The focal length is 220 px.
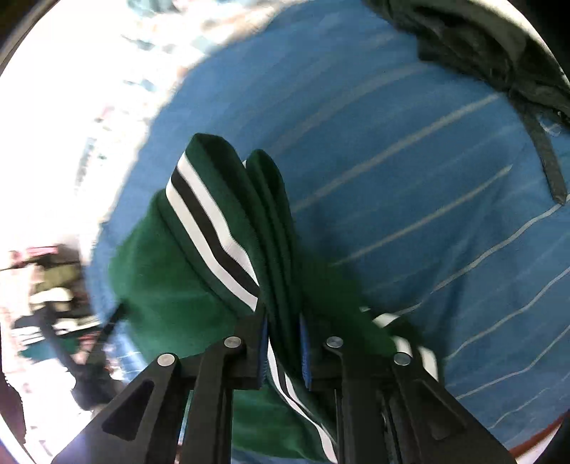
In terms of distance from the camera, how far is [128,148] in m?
0.522

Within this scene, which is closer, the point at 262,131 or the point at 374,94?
the point at 374,94

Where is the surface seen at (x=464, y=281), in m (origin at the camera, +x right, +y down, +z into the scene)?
(0.190, 0.043, 0.171)

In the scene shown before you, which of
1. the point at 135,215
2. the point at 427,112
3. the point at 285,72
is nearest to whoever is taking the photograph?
the point at 427,112

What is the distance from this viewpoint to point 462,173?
6.40 inches

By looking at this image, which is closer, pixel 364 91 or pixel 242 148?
pixel 364 91

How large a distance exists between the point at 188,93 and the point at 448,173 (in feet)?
1.592

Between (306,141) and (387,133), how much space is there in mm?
102

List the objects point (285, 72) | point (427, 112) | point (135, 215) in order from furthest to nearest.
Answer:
1. point (135, 215)
2. point (285, 72)
3. point (427, 112)

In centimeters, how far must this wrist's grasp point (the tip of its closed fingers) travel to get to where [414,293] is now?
15.7

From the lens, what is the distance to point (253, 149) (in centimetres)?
29.6

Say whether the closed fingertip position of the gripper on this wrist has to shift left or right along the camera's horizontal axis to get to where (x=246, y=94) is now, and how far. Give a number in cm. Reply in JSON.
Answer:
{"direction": "left", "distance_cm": 6.5}

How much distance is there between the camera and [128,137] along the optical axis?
1.662 ft

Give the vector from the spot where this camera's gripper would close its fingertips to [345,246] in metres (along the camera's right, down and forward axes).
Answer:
(0.067, -0.030, 0.110)

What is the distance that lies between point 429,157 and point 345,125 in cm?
10.6

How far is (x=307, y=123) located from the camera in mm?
254

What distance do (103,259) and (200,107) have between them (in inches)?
32.68

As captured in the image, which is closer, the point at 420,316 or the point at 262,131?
the point at 420,316

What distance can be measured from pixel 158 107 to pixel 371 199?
1.731ft

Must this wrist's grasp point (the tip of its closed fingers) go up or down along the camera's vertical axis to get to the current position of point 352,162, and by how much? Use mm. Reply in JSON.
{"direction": "up", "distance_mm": 125}

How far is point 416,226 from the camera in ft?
0.648

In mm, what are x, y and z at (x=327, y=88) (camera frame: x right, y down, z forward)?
(56, -202, 236)

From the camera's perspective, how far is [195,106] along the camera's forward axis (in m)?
0.358

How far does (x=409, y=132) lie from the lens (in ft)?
0.622

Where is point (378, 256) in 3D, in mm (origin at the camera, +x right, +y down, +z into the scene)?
(101, 17, 221)

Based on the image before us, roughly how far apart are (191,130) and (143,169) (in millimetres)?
229

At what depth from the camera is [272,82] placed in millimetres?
275
